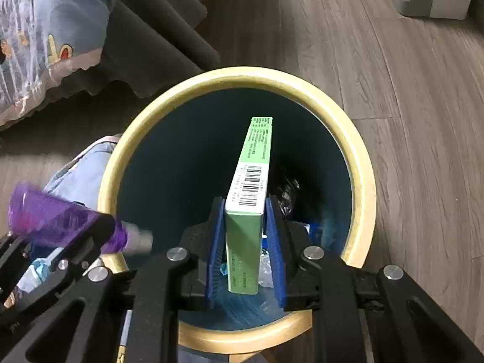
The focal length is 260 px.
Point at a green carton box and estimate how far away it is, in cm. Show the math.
Position in the image: (244, 202)
Edge pixels: (225, 202), (264, 206)
Apparent size = sqrt((264 - 225)^2 + (206 - 202)^2) = 39 px
Real size: about 1.8 cm
Distance from the camera = focal length * real size / apparent size = 260 * 1.8 / 39 = 12.0 cm
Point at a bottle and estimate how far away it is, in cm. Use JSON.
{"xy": [49, 220], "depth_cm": 10.9}
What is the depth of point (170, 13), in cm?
38.5
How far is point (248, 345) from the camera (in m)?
0.145
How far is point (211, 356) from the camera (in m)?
0.152
